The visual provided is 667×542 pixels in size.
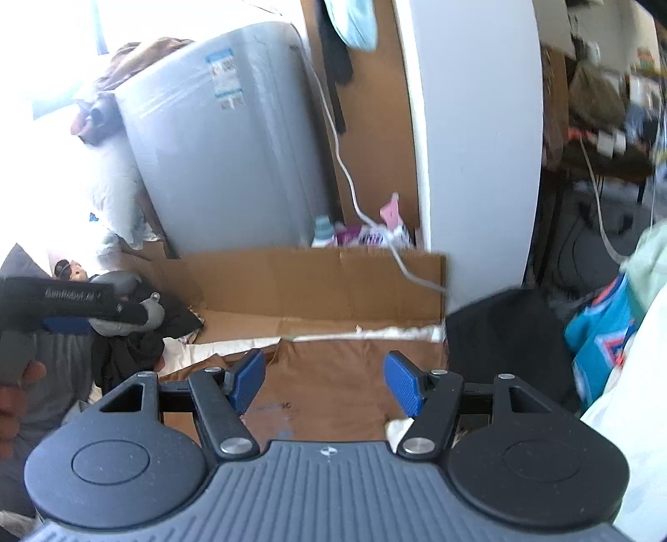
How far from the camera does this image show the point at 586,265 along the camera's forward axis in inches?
25.77

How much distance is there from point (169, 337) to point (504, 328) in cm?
87.1

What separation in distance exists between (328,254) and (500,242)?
39.2 centimetres

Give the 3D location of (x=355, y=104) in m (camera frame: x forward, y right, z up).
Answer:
(0.738, 0.066, 0.484)

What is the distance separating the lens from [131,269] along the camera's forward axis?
2.958 ft

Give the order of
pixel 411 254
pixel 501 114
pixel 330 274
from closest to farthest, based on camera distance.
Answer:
pixel 501 114
pixel 411 254
pixel 330 274

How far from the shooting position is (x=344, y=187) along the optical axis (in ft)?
3.038

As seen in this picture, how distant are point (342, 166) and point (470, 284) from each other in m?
0.490

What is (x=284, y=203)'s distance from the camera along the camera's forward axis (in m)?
0.745

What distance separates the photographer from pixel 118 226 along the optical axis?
2.482 feet

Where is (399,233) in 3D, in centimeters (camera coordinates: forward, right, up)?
(70.5, 15.8, 11.9)

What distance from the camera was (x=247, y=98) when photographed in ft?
1.905

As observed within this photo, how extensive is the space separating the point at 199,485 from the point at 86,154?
101.5 centimetres

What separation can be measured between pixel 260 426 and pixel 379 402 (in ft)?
0.853

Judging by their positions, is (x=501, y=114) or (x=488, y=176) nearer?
(x=501, y=114)

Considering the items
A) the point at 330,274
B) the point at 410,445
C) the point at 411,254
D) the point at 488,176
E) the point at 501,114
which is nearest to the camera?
the point at 410,445

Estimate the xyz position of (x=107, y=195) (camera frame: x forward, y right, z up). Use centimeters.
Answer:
(70.1, -64.7, 25.7)

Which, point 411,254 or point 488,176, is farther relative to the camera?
point 411,254

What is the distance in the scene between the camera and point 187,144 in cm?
66.5

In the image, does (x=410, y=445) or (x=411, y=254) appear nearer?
(x=410, y=445)

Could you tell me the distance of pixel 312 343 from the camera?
76.2cm

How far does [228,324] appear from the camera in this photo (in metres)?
0.927

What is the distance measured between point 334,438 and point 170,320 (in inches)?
25.12
